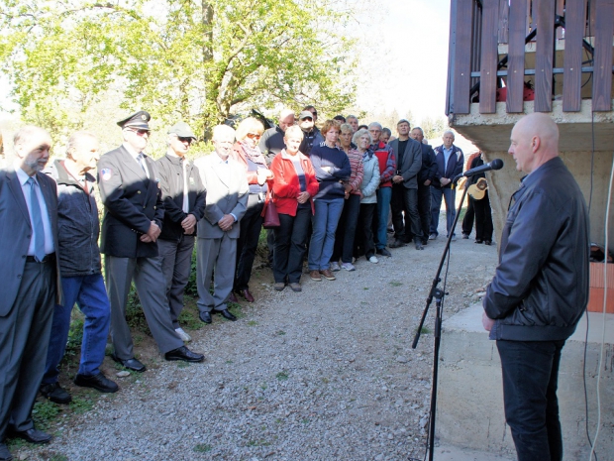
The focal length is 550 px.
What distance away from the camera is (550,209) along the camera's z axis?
2.67m

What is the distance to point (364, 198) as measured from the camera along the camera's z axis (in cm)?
888

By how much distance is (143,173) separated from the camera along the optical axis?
4.89m

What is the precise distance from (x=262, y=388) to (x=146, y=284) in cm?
143

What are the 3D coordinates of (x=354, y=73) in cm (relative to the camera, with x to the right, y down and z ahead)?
(137, -456, 1594)

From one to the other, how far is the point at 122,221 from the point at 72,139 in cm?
82

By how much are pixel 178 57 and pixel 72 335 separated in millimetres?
9666

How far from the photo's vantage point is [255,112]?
29.6ft

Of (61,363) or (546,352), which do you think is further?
(61,363)

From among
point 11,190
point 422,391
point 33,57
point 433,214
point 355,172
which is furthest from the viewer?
point 33,57

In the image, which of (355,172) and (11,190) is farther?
(355,172)

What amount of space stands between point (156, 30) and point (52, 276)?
11.4m

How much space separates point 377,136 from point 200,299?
16.0 feet

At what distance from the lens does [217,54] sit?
14.3 m

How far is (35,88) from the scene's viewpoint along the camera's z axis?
13928 millimetres

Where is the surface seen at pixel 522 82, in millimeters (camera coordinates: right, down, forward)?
(1447, -992, 3686)

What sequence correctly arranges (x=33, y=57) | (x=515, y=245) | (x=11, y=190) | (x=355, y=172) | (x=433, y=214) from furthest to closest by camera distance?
(x=33, y=57) → (x=433, y=214) → (x=355, y=172) → (x=11, y=190) → (x=515, y=245)

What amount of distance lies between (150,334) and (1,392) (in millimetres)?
2156

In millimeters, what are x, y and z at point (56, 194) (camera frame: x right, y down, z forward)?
(-1839, -262, 4002)

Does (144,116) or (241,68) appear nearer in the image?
(144,116)

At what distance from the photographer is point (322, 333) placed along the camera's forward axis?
5.98 m

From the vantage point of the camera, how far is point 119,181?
185 inches

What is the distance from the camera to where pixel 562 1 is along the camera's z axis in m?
4.88
